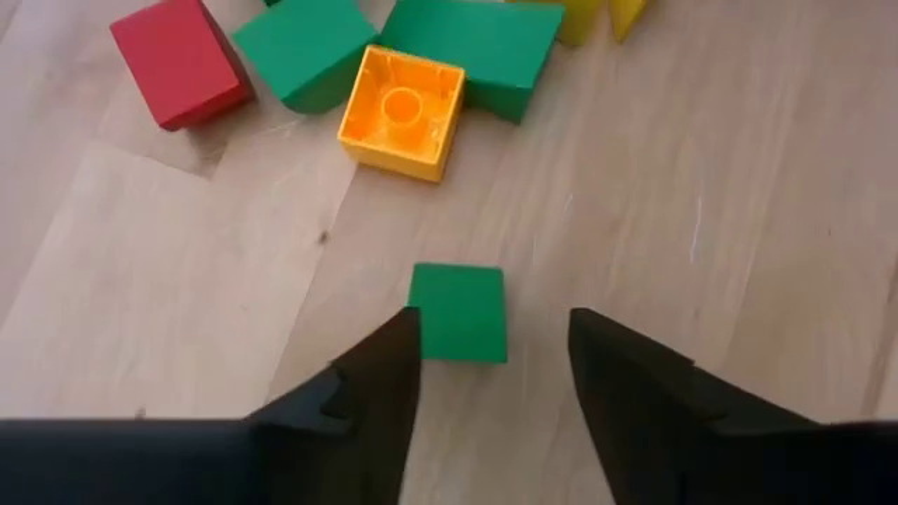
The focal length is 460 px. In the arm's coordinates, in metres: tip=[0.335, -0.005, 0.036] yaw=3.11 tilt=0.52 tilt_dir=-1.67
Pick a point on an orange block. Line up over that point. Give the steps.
Orange block: pixel (404, 112)
Going straight down, the gripper lands at: (486, 336)
Error right in the image ≈ -0.025 m
Error up in the image ≈ 0.070 m
Image right, in the arm's axes = (cos(yaw), sin(yaw)) = (cos(3.11), sin(3.11)) = (-1.000, 0.032)
Image up, in the arm's axes = (-sin(yaw), cos(yaw)) = (-0.032, -1.000)
Move = error right × image right + error up × image up = -0.025 × (-1.000, 0.032) + 0.070 × (-0.032, -1.000) = (0.023, -0.071) m
New position = tip + move = (0.335, -0.005) + (0.023, -0.071) = (0.358, -0.076) m
Distance to move = √(0.023² + (-0.071)²) = 0.075 m
Lined up before the move (within 0.02 m)? 0.075 ≥ 0.02, so no
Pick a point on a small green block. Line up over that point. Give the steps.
Small green block: pixel (459, 312)
Going straight down, the gripper lands at: (486, 336)
Error right in the image ≈ -0.007 m
Error up in the image ≈ 0.007 m
Image right, in the arm's axes = (cos(yaw), sin(yaw)) = (cos(3.11), sin(3.11)) = (-1.000, 0.032)
Image up, in the arm's axes = (-sin(yaw), cos(yaw)) = (-0.032, -1.000)
Move = error right × image right + error up × image up = -0.007 × (-1.000, 0.032) + 0.007 × (-0.032, -1.000) = (0.007, -0.007) m
New position = tip + move = (0.335, -0.005) + (0.007, -0.007) = (0.342, -0.012) m
Distance to move = √(0.007² + (-0.007)²) = 0.010 m
Lined up before the move (within 0.02 m)? 0.010 < 0.02, so yes
